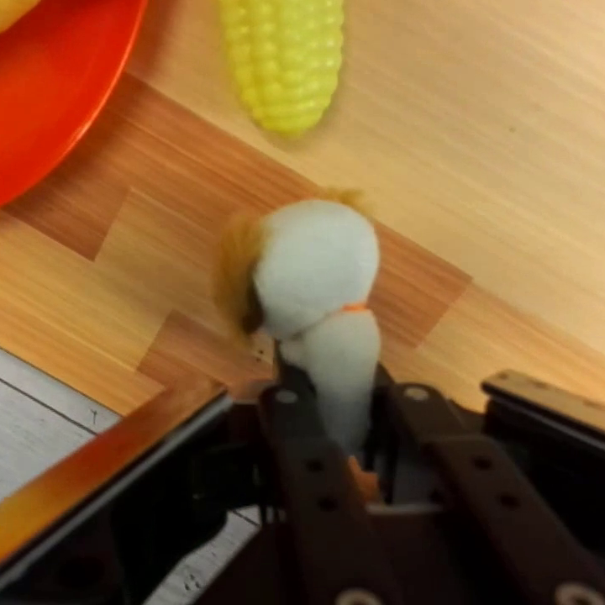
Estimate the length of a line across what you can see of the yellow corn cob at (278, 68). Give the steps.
Physical size ≈ 2.9 cm
Edge pixels: (232, 68), (339, 68)
Size in the image = 339 - 232 = 107 px
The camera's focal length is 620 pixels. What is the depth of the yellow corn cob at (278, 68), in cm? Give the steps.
Depth = focal length · physical size / size in the image = 620 · 2.9 / 107 = 16.8 cm
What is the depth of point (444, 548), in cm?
9.0
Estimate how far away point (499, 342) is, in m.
0.197
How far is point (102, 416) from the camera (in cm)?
23.3
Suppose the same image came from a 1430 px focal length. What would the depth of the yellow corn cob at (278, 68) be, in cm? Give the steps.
Depth = focal length · physical size / size in the image = 1430 · 2.9 / 107 = 38.8 cm
